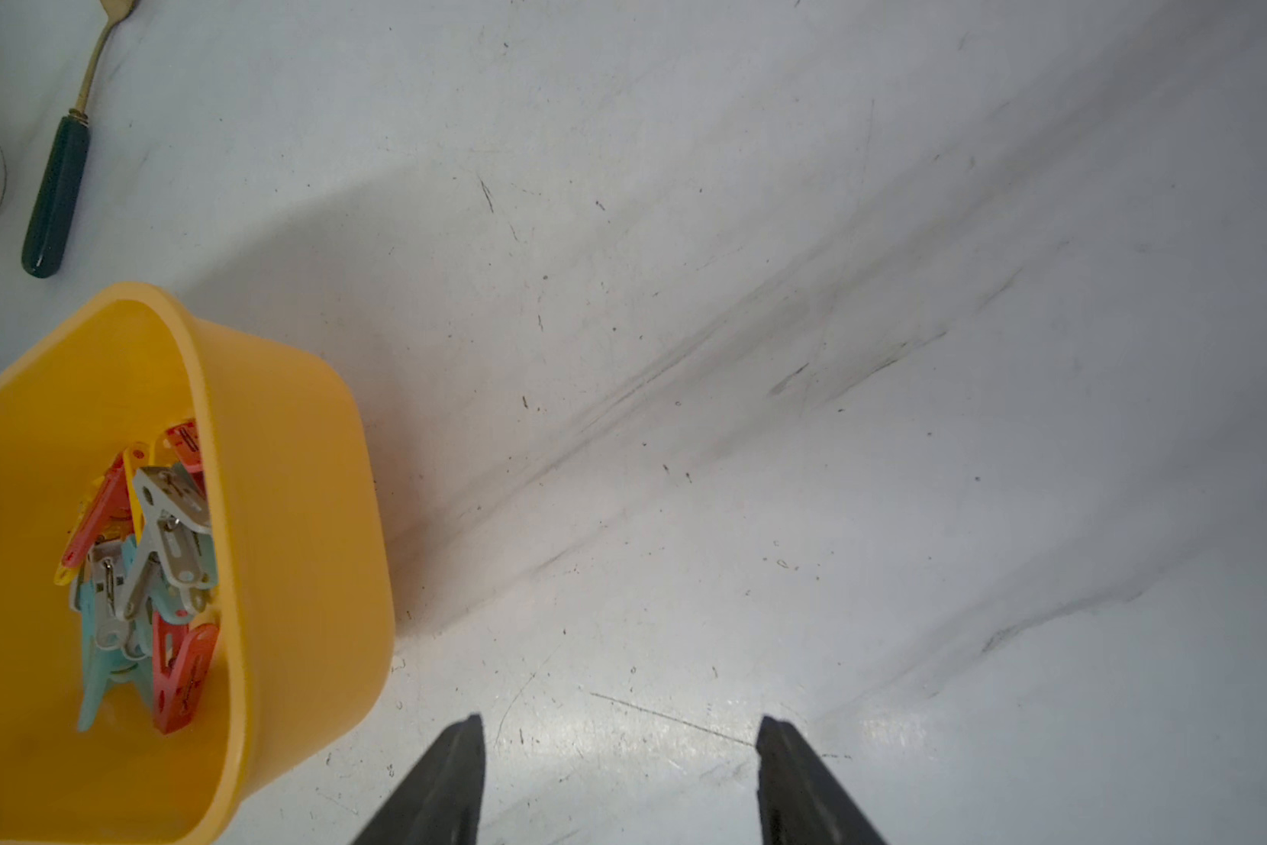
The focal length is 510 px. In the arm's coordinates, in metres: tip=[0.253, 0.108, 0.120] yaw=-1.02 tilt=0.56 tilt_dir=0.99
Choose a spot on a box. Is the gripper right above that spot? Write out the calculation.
Box: at (285, 490)
Where the gripper would land: (698, 609)
Offset right in the image ≈ -0.121 m
Offset up in the image ≈ 0.043 m
Image right, in the arm's axes = (cos(yaw), sin(yaw)) = (cos(-1.02), sin(-1.02)) = (0.523, -0.852)
Image up, in the arm's axes = (-sin(yaw), cos(yaw)) = (0.852, 0.523)
Move = offset right · image right + offset up · image up = -0.121 · (0.523, -0.852) + 0.043 · (0.852, 0.523) = (-0.027, 0.126) m
New position = tip + move = (0.253, 0.108) + (-0.027, 0.126) = (0.226, 0.234) m
Length of the move = √((-0.027)² + 0.126²) = 0.129 m
Lined up (within 0.02 m)? 0.129 ≥ 0.02, so no
